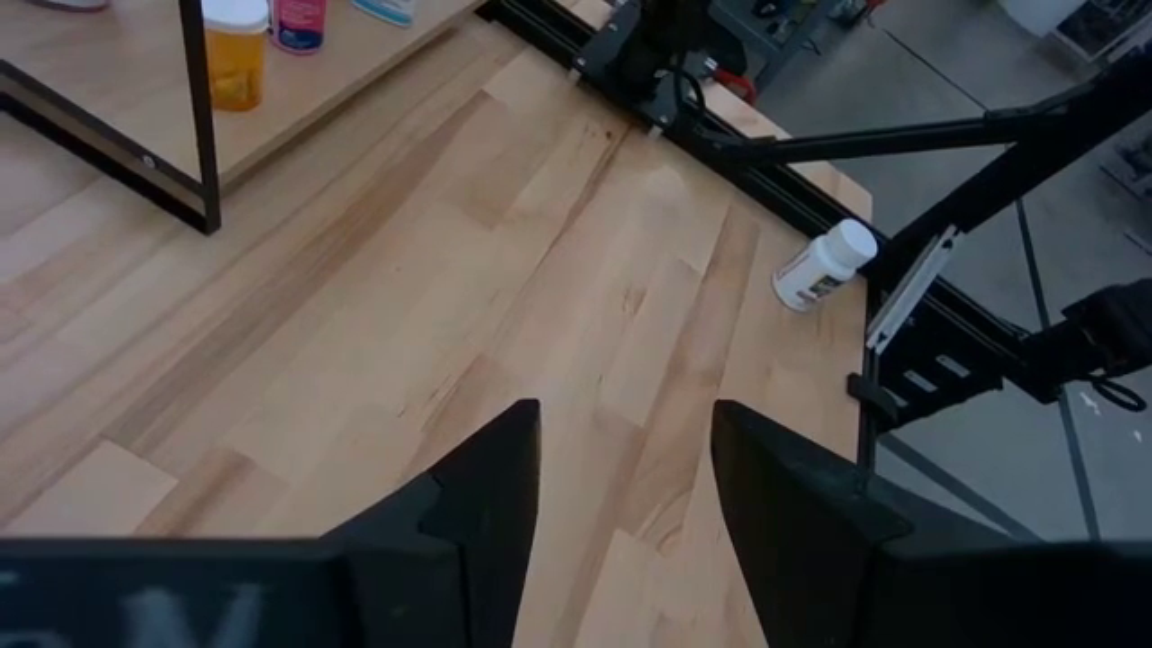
How long is the white bottle @ (830, 261), as best you can tell? -> ~10.2 centimeters
Quick check: width of the white bottle @ (830, 261)? -> ~4.6 centimeters
